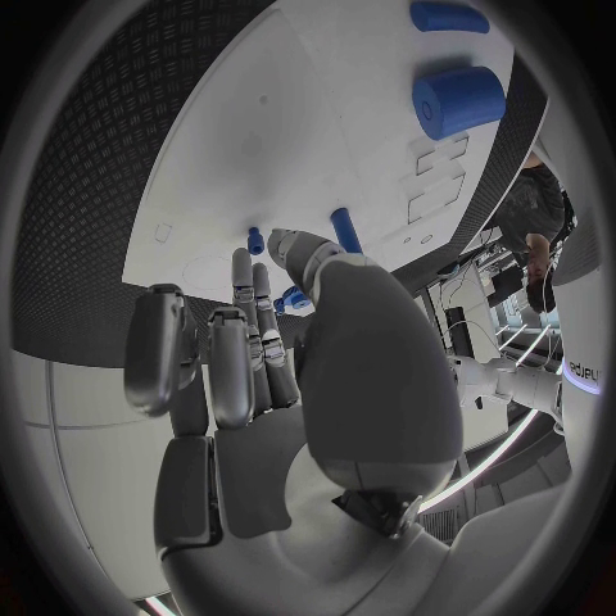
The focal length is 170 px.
Q: Does the spot at pixel (x=393, y=256) or the spot at pixel (x=155, y=263) sit farther from the camera?
A: spot at pixel (x=393, y=256)
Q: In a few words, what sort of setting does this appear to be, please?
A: An indoor robotics workspace
Q: The peg at pixel (x=345, y=230) is how far from the spot at pixel (x=155, y=263) (centimetres)?
A: 18.3
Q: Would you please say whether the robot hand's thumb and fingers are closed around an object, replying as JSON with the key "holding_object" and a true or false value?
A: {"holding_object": false}
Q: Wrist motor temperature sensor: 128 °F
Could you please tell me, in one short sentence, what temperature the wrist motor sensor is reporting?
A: The wrist motor temperature sensor is reporting 128 °F.
Q: Which is nearer to us in this shot, the spot at pixel (x=162, y=205) or the peg at pixel (x=345, y=230)?
A: spot at pixel (x=162, y=205)
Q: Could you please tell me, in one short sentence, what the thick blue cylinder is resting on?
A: The thick blue cylinder is resting on a white board.
Q: In the actual world, the spot at pixel (x=162, y=205) is how far from the spot at pixel (x=304, y=315) (centimetres)?
A: 38.2
